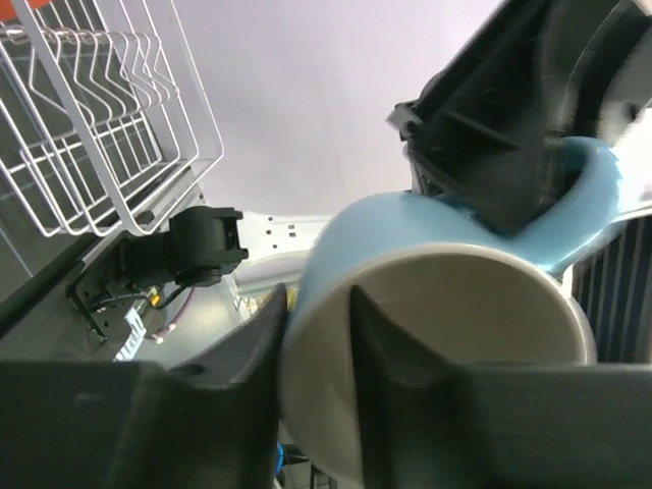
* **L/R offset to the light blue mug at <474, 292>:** 5.8 cm right
